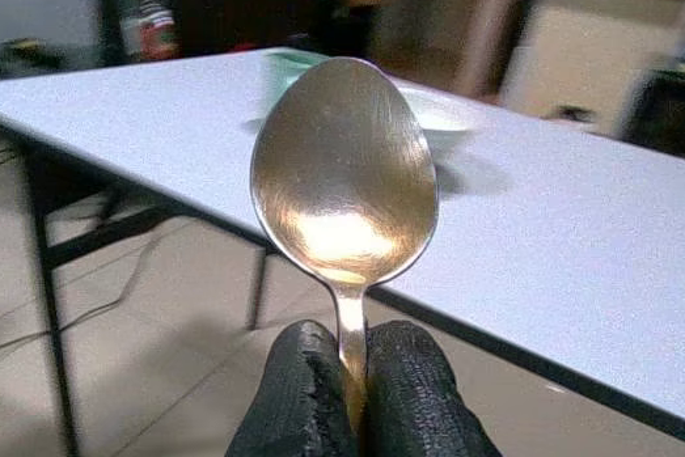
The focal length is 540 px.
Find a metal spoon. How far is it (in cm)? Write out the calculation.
Pixel: (345, 180)
Edges: (297, 265), (438, 202)
Size in pixels = √((438 - 297)² + (265 - 202)²) = 154 px
Physical size ≈ 3.7 cm
Distance = focal length · physical size / size in pixels = 540 · 3.7 / 154 = 13.0 cm
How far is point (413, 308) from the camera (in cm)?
34.8
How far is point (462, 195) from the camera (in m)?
0.51
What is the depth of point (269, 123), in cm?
12.4
